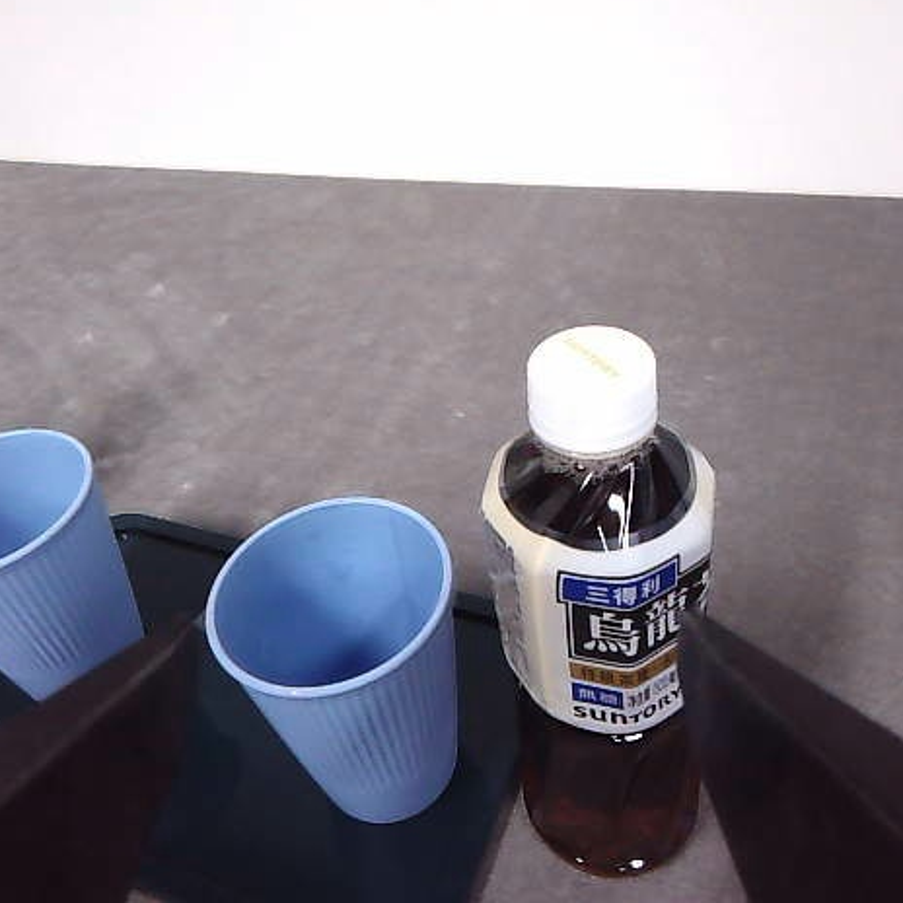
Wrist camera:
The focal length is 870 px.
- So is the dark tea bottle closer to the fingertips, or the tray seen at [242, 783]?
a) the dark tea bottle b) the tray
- a
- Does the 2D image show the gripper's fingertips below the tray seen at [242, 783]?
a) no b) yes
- a
